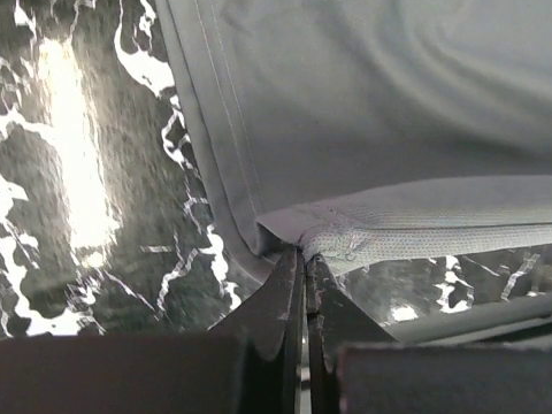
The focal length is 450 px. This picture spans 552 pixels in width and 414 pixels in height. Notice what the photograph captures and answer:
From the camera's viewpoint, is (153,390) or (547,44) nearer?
(153,390)

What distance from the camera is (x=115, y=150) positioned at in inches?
8.99

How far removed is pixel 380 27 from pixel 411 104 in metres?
0.048

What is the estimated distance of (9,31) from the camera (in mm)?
200

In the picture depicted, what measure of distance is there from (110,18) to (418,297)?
0.826 ft

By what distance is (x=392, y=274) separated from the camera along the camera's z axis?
0.297 metres

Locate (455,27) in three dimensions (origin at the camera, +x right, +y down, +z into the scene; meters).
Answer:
(0.099, -0.100, 0.239)

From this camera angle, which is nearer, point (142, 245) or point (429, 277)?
point (142, 245)

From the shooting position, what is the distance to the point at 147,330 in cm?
27.0

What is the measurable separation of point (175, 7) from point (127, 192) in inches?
3.71

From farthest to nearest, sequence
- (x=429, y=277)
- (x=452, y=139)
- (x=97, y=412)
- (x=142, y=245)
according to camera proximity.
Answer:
(x=429, y=277)
(x=452, y=139)
(x=142, y=245)
(x=97, y=412)

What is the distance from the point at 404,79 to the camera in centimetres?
24.4

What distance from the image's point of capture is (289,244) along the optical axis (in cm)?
14.6

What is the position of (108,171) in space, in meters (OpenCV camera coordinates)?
(-0.084, -0.018, 0.232)

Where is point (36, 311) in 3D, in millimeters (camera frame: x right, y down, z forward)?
(-128, 56, 250)

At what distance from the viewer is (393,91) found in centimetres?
24.5

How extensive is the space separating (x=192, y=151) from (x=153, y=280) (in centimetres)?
7.8

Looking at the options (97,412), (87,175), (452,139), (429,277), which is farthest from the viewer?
(429,277)

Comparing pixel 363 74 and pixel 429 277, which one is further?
pixel 429 277

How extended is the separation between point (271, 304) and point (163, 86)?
155 millimetres

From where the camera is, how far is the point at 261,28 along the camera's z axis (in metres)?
0.222

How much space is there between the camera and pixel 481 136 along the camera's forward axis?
27.3 centimetres

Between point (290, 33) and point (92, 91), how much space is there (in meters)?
0.099
